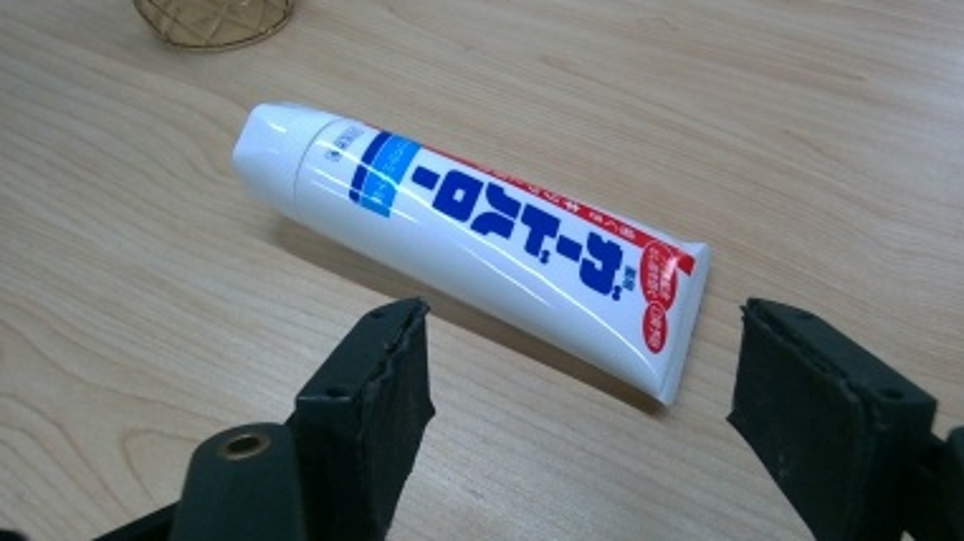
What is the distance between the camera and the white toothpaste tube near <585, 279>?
0.161 meters

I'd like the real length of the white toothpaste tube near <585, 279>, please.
0.153 meters

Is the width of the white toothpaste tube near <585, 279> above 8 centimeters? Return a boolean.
false

